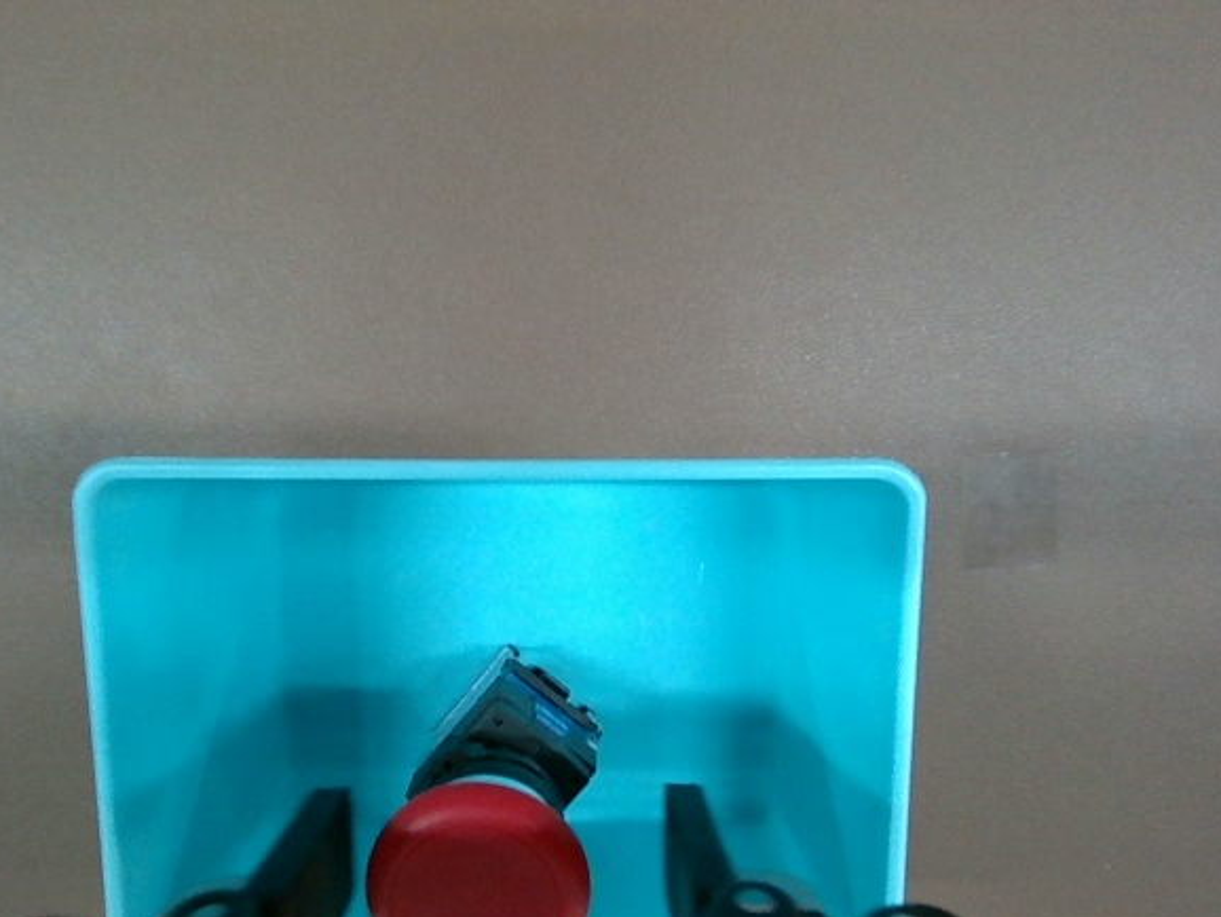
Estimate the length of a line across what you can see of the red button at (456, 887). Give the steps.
Real size ≈ 3.7 cm
Edges: (368, 887), (588, 887)
Size in the image = 588 − 368 = 220 px
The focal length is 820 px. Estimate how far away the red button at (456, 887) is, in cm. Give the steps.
Distance = focal length × real size / size in the image = 820 × 3.7 / 220 = 13.8 cm
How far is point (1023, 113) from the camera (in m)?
0.19
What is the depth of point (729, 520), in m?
0.20
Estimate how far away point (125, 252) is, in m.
0.20
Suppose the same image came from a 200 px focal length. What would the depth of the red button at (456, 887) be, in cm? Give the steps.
Distance = focal length × real size / size in the image = 200 × 3.7 / 220 = 3.4 cm
